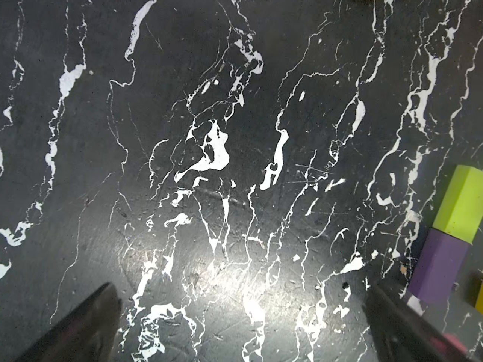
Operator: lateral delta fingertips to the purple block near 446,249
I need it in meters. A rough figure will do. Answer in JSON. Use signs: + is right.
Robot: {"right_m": 0.18}
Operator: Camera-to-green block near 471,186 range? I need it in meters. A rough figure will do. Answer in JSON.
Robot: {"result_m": 0.22}
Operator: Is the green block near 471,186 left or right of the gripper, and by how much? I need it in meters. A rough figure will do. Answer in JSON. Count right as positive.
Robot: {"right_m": 0.20}
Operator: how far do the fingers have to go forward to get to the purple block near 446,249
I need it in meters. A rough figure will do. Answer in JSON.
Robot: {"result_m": 0.10}
